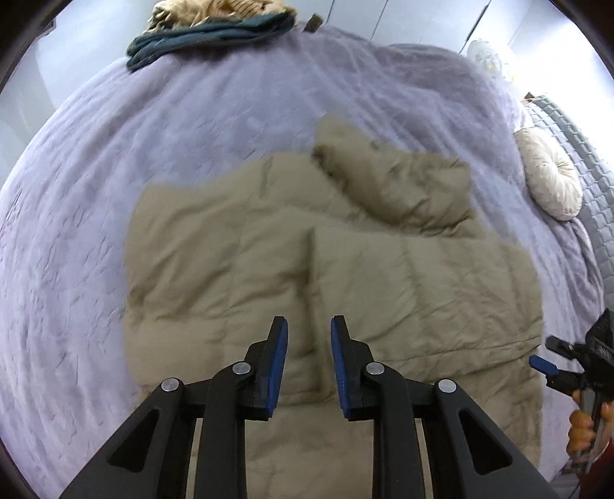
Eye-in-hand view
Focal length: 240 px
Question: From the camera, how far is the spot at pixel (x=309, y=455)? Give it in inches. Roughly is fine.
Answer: From the lens, the spot at pixel (x=309, y=455) is about 5 in away.

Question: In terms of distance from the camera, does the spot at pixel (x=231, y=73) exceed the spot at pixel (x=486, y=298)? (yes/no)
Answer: Yes.

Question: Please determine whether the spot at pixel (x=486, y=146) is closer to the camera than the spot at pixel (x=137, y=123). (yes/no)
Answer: No.

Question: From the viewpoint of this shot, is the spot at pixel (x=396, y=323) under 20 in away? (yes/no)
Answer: Yes.

